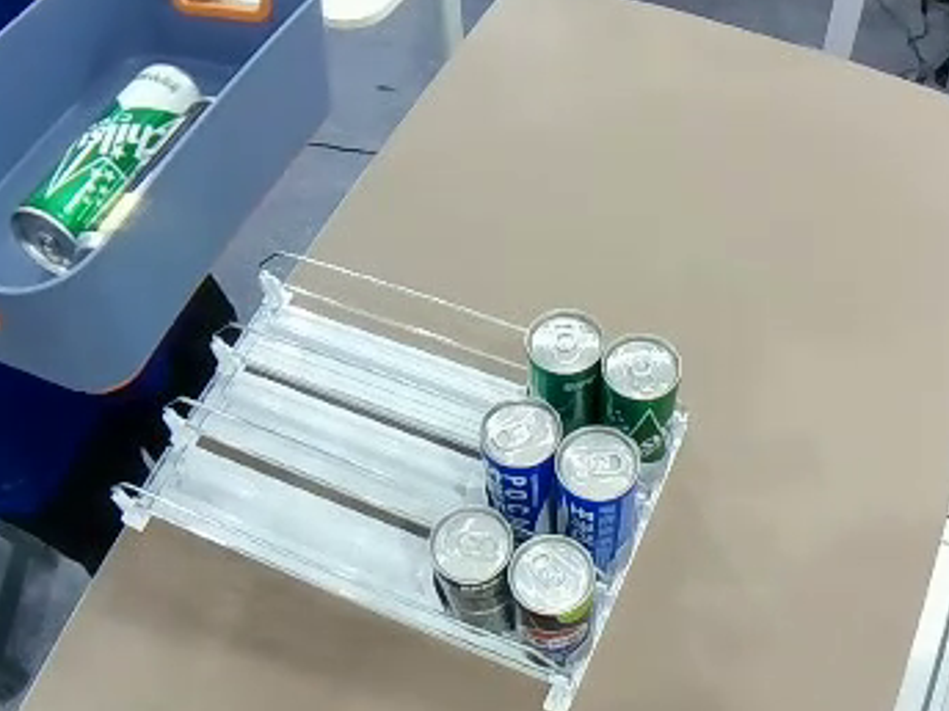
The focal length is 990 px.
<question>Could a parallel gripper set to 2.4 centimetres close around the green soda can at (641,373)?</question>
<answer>no</answer>
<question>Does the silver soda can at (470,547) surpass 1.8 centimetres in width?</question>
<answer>yes</answer>
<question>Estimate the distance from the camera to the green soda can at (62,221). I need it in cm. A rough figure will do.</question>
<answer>49</answer>
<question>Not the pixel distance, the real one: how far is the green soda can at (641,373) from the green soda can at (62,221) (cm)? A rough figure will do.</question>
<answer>37</answer>
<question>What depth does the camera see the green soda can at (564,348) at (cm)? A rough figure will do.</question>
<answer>64</answer>
